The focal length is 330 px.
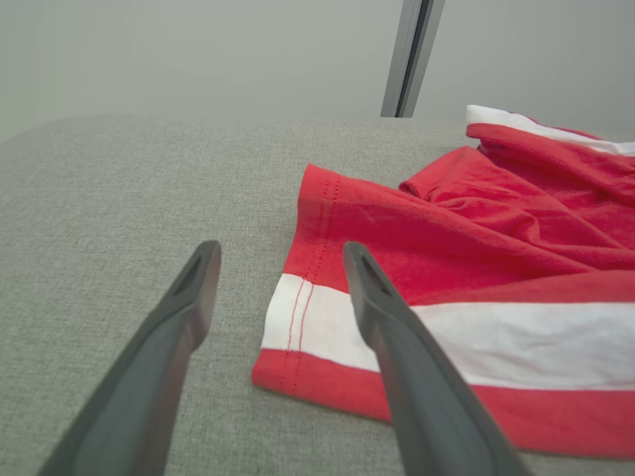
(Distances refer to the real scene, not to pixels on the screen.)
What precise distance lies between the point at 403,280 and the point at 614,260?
0.312 feet

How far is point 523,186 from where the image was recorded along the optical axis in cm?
19.3

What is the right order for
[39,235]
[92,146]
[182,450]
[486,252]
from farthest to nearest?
[92,146]
[39,235]
[486,252]
[182,450]

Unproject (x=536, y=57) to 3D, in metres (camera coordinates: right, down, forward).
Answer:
(0.386, -0.318, 0.574)

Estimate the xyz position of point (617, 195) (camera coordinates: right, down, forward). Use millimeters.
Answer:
(168, -24, 187)

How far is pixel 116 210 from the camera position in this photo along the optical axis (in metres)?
0.215

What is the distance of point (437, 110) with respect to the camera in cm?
64.3

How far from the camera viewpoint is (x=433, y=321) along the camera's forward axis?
5.65 inches

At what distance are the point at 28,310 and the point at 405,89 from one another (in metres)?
0.651

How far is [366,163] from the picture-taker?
0.268 m

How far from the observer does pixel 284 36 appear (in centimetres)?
54.5

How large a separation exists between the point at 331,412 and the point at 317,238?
0.269ft

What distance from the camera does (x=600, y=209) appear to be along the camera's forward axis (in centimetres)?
18.5

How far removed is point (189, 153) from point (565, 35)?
657mm

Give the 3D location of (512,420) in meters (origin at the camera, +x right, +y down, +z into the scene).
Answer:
(0.072, 0.068, 0.125)

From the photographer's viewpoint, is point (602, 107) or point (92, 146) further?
point (602, 107)

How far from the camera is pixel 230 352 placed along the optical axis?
147 millimetres

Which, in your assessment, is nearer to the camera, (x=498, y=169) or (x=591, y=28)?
(x=498, y=169)

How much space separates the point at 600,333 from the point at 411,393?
4.34 inches

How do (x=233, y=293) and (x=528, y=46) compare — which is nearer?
(x=233, y=293)

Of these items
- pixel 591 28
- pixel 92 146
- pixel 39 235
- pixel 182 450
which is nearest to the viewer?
pixel 182 450

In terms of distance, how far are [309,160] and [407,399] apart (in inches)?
8.85

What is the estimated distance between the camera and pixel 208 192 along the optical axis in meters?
0.232
